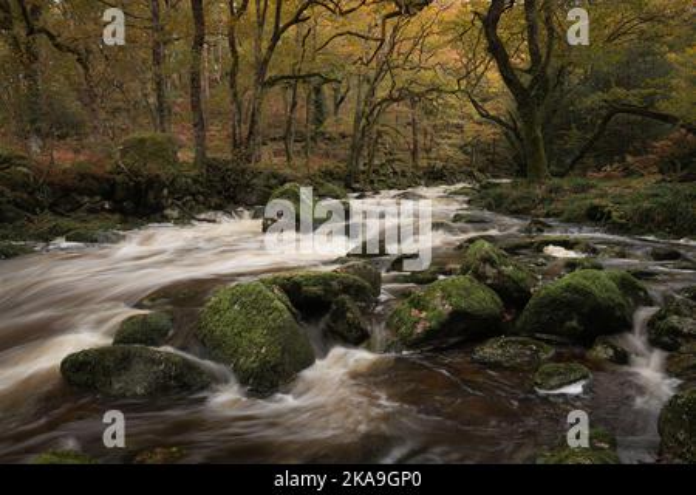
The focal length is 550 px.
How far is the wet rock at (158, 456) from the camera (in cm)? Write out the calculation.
Opposite edges: (133, 457), (184, 455)
Real size ≈ 38.6 cm
Size in pixels = √((184 − 133)² + (457 − 455)²) = 51 px
Distance = focal length × real size / size in pixels = 550 × 38.6 / 51 = 416.3 cm
